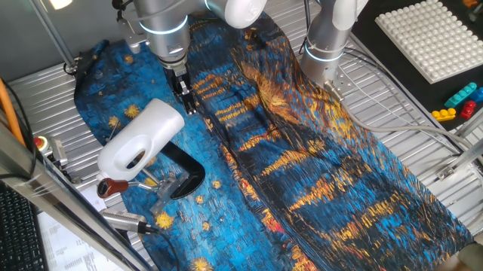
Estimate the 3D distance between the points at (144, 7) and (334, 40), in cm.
59.7
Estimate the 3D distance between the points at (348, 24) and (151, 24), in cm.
57.9
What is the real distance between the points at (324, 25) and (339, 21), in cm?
4.8
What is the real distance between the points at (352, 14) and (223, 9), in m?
0.467
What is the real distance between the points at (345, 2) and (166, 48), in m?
0.483
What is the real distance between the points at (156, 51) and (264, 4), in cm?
25.5
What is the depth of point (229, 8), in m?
0.644
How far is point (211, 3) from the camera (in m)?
0.672
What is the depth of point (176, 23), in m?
0.704
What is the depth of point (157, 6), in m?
0.650
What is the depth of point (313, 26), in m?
1.045
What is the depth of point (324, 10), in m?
0.971
